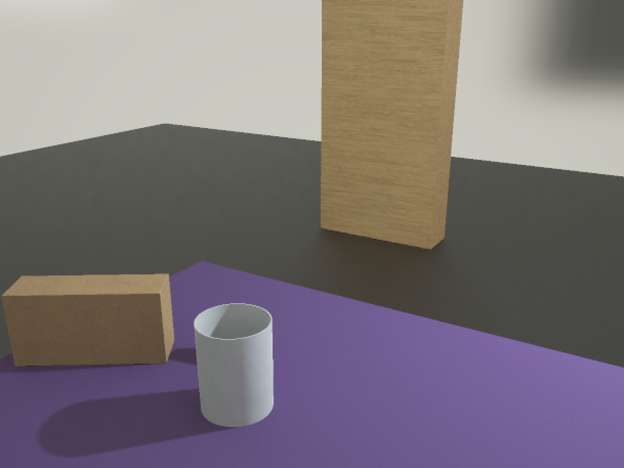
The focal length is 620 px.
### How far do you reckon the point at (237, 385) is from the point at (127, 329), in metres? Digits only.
0.196

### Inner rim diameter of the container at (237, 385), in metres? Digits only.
0.081

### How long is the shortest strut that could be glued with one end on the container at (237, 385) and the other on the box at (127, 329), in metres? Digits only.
0.091

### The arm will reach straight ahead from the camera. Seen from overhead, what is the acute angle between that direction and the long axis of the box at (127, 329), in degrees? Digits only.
88

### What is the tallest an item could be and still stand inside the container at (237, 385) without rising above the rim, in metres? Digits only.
0.101

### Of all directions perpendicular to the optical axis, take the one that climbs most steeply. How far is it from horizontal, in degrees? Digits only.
70

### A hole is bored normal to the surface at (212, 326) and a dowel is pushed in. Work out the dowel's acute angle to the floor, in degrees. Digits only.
0

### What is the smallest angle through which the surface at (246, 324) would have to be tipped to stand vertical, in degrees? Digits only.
0

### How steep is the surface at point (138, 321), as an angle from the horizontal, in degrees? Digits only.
90

